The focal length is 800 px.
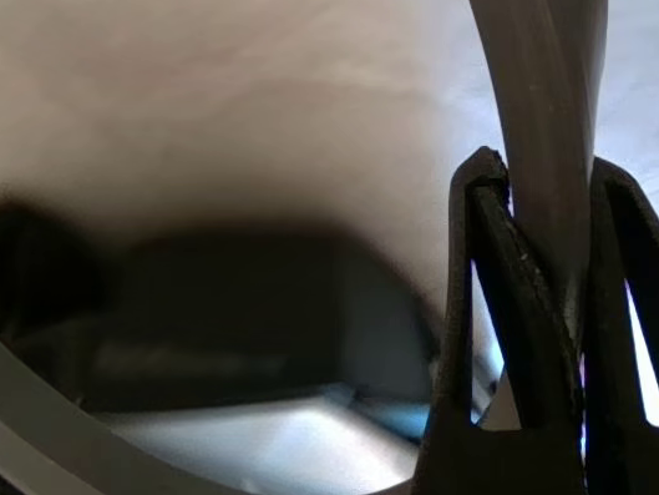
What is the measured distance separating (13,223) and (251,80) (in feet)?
0.726

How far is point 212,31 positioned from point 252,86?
0.055m

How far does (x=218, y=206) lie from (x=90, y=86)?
0.490 feet

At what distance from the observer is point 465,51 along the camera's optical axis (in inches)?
24.20

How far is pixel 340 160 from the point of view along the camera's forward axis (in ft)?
2.238

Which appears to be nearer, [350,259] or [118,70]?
[118,70]

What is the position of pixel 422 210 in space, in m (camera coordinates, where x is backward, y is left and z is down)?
(-0.739, -0.086, -0.035)

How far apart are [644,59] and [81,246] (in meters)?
0.493

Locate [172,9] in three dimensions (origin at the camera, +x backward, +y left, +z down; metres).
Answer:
(-0.564, 0.105, -0.163)

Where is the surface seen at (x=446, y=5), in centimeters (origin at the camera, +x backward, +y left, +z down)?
(-58.1, -8.5, -18.0)

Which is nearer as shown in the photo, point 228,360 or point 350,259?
point 228,360

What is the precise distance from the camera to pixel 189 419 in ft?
1.692

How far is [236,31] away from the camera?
22.91 inches

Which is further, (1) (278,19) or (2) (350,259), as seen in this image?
(2) (350,259)

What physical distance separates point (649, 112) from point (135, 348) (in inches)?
17.85

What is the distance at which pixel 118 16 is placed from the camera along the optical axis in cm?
56.4

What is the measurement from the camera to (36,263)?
0.666 meters

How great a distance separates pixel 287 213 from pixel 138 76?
0.597ft

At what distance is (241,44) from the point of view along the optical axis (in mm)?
590

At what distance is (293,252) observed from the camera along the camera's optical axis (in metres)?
0.760

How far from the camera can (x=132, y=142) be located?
2.119ft
